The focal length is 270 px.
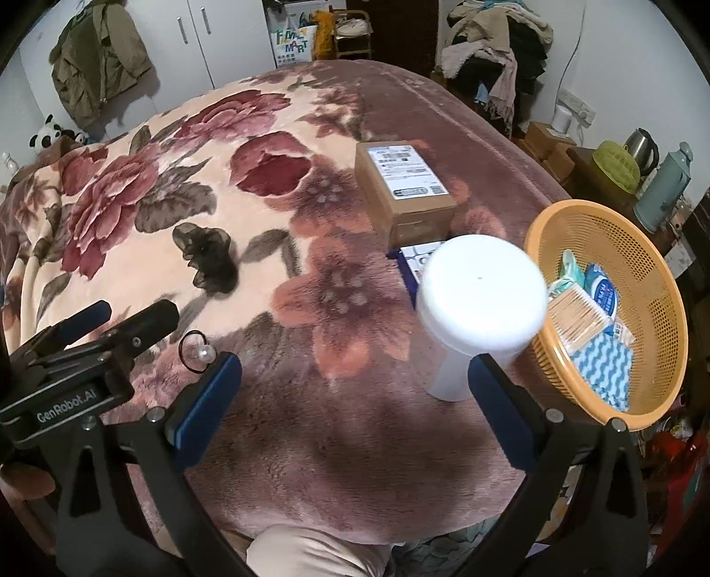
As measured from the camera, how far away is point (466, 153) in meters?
0.45

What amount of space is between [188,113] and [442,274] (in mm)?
1098

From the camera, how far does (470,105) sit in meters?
1.25

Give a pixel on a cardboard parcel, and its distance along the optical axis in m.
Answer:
(406,187), 0.326 m

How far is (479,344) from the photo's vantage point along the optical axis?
15.6 centimetres

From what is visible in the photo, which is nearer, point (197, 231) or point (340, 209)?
point (197, 231)

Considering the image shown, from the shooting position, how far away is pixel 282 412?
0.27 metres

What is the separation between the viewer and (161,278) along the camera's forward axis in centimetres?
37.4

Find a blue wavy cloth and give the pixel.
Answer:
[604, 368]

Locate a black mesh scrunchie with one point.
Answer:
[204, 258]

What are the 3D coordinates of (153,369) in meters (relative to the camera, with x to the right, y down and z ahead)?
(-0.276, 0.121, 0.297)

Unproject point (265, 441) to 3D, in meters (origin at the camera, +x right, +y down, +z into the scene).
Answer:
(-0.091, 0.170, 0.248)

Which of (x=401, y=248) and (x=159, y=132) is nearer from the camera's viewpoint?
(x=401, y=248)

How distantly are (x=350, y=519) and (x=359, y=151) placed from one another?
1.549 feet

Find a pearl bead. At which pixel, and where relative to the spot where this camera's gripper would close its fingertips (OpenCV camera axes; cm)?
[206,353], offset (-18.1, 5.2, 17.1)

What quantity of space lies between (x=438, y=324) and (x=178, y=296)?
35.5cm

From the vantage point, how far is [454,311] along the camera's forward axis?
0.537 feet

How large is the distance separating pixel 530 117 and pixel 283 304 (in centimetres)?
187.6

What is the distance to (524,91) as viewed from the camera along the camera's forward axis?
3.246 ft

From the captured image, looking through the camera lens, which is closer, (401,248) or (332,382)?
(332,382)

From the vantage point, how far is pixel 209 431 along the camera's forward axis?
0.08 metres

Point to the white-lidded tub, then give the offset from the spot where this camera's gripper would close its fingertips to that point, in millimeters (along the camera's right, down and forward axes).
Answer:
[477, 306], offset (80, -22, 32)

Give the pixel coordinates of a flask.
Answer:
(663,187)
